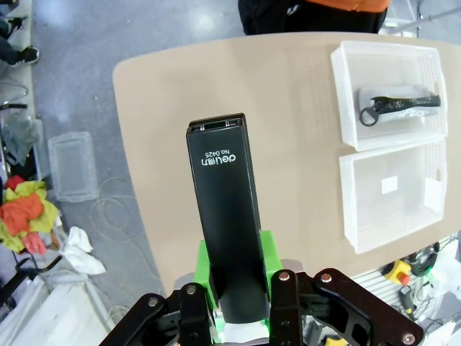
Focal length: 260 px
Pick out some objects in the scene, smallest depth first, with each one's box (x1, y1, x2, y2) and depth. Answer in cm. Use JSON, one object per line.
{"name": "white plastic basket", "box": [331, 41, 448, 151], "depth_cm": 48.9}
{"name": "white plastic basket", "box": [339, 139, 447, 254], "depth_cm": 56.0}
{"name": "black cable", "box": [408, 242, 441, 277], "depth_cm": 76.4}
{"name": "orange cloth", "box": [0, 192, 44, 236], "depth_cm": 112.7}
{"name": "yellow cloth", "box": [0, 181, 58, 252], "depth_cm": 122.7}
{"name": "clear plastic bin", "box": [48, 132, 99, 203], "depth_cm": 133.9}
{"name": "white cloth", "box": [60, 226, 106, 275], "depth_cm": 139.4}

